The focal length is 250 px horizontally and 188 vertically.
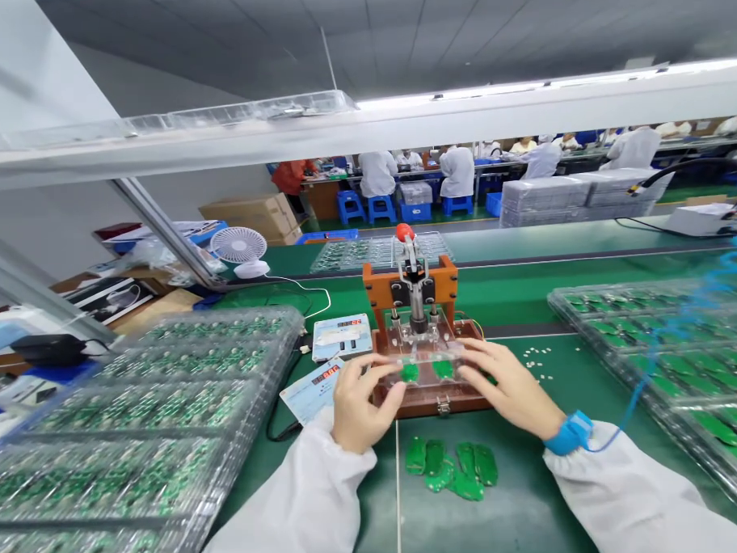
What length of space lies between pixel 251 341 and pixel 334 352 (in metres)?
0.171

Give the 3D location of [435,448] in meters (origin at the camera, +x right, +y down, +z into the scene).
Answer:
(0.091, 0.307, 0.341)

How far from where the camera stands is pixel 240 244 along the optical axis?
2.851 ft

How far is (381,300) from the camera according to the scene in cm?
34.9

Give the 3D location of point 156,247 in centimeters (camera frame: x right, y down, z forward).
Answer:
(-67.9, -12.5, 89.5)

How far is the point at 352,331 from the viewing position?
0.544 m

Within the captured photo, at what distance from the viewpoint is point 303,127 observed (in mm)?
292

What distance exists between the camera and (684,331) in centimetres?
40.4

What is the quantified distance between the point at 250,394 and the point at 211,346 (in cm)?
18.7

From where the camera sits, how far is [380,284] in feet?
1.087

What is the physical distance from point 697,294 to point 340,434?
80.0 cm

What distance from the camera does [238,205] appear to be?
2.052 meters

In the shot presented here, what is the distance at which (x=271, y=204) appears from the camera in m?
2.102

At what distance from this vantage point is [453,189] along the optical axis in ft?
10.745

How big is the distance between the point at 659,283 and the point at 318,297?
86.6 centimetres

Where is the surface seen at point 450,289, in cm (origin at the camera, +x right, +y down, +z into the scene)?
(11.3, 2.5, 33.6)
